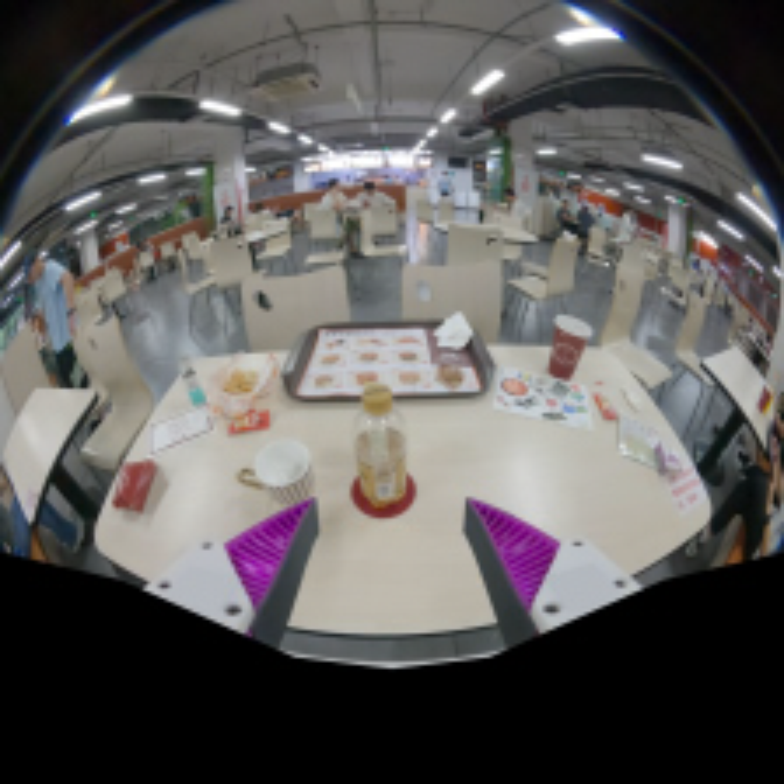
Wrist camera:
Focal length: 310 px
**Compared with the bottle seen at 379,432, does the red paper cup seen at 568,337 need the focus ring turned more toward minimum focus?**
no

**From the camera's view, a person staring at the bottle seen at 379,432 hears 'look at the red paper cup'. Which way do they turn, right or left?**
right

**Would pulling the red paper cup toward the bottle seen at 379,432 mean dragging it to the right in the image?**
no

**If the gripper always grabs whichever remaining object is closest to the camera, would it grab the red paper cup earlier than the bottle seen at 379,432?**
no

